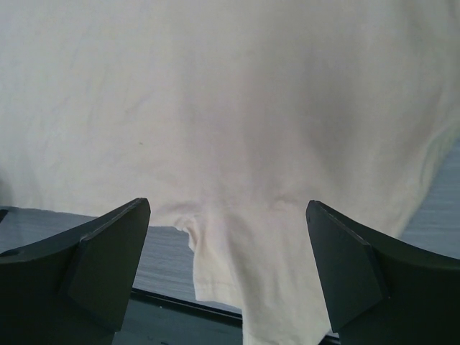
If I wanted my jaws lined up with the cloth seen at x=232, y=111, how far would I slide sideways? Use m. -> right: 0.003 m
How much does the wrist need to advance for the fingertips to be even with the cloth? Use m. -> 0.120 m
